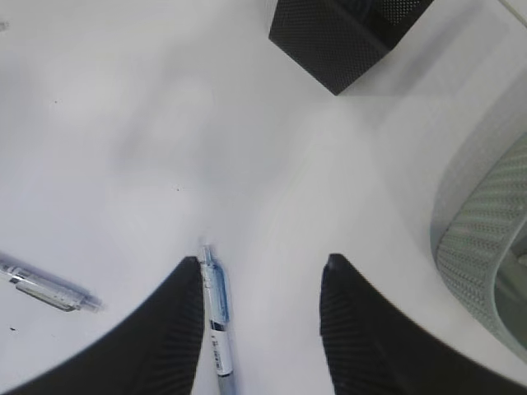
the blue-grey pen seen at (216, 317) lateral displacement relative to the gripper: left: 3 cm
the blue-grey pen seen at (216, 317) vertical alignment error from the tool axis, hand camera: down: 15 cm
forward TCP travel left to the blue-grey pen seen at (216, 317): 14 cm
